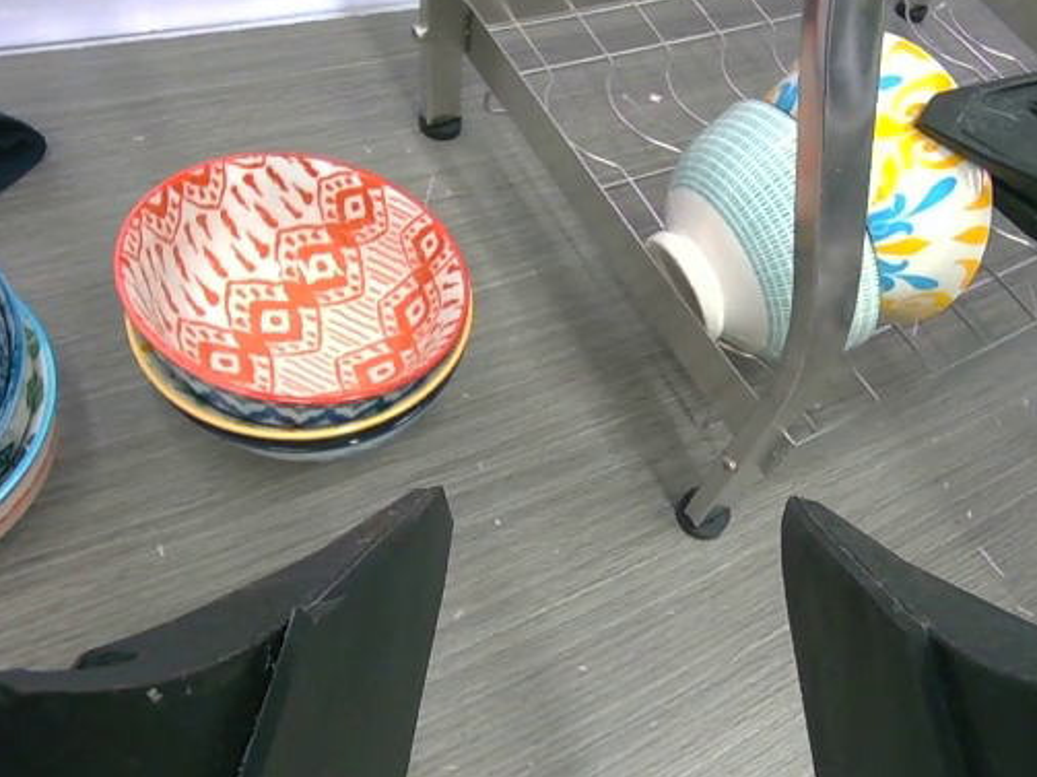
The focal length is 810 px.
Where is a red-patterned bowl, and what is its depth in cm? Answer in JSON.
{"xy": [291, 281], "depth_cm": 33.0}
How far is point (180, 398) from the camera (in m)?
0.267
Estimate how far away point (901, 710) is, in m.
0.087
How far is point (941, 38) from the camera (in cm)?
59.8
